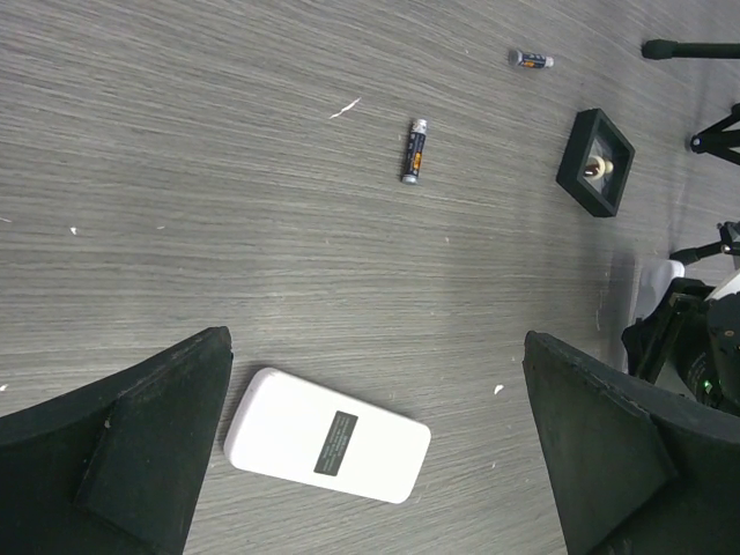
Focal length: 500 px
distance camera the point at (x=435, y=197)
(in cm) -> Around 34.3 cm
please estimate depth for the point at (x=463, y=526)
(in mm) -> Around 382 mm
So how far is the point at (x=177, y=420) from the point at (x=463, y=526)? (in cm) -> Around 33.5 cm
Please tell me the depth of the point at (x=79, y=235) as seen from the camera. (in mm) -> Around 228 mm
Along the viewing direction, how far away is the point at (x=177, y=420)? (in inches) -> Around 4.4 in
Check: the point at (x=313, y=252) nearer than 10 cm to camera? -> No
